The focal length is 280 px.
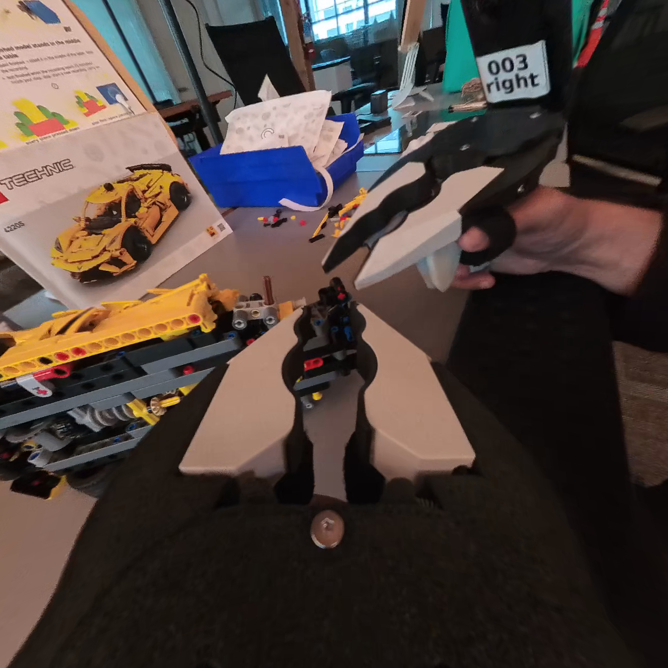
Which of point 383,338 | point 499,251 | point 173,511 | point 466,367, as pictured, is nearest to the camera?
point 173,511

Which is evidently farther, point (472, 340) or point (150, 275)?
point (150, 275)

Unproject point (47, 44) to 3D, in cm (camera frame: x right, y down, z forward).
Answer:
(-37.1, -37.5, 36.3)

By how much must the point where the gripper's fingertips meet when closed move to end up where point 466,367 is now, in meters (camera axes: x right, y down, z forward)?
(0.095, 0.038, 0.048)

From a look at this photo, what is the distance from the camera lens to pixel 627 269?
0.745 ft

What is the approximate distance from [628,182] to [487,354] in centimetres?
104.8

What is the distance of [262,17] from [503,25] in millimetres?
6662

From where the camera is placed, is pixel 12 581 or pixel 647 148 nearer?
pixel 12 581

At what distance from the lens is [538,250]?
0.720 ft

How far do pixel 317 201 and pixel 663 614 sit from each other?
0.560 meters

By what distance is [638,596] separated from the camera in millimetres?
112

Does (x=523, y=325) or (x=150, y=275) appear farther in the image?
(x=150, y=275)

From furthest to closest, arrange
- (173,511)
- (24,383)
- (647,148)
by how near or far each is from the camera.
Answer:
(647,148), (24,383), (173,511)

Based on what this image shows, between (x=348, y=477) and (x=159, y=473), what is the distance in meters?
0.144

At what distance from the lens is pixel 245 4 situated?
418.0cm

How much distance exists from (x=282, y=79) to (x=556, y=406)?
5.587 ft

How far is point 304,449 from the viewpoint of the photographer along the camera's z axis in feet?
0.650

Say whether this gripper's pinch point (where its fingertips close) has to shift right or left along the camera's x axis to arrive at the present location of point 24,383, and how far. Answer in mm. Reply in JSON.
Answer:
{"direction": "left", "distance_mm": 150}

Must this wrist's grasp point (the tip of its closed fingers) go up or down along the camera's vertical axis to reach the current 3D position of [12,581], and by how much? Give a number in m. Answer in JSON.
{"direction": "down", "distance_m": 0.172}

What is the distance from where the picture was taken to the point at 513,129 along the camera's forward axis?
0.549 ft

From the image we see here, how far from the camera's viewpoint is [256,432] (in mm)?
71

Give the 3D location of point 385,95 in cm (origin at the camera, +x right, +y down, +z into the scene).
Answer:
(19.5, -90.1, 106.0)

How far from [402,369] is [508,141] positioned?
0.162 m

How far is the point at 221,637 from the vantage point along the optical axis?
3.9 centimetres

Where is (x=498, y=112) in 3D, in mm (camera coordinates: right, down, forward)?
(110, -148, 187)

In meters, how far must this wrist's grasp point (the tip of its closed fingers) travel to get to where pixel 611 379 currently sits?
0.179

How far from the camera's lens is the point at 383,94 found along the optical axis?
3.439ft
